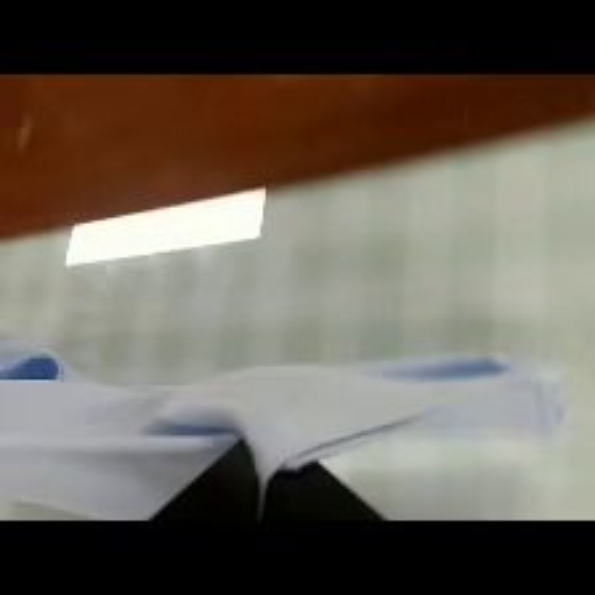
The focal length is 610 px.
What distance separates the point at (94, 373) from the camera? Reply in plain English. -> The camera is 70.8 cm from the point at (94, 373).
Distance of the point at (176, 381) from the lens? Reply in plain English. -> Around 65.4 cm.
Which is the closer of the two, the point at (389, 216) or the point at (195, 211)? Reply in plain English. -> Pretty sure it's the point at (389, 216).
Depth reading at the point at (274, 118)? Reply in plain English. -> Roughly 67.5 cm from the viewpoint.
For this image, determine the depth of the point at (290, 328). Reply in plain English. -> About 61.4 cm from the camera.
Along the viewing direction, how far away is the point at (466, 221)? Reply in plain English. -> The depth is 56.3 cm.
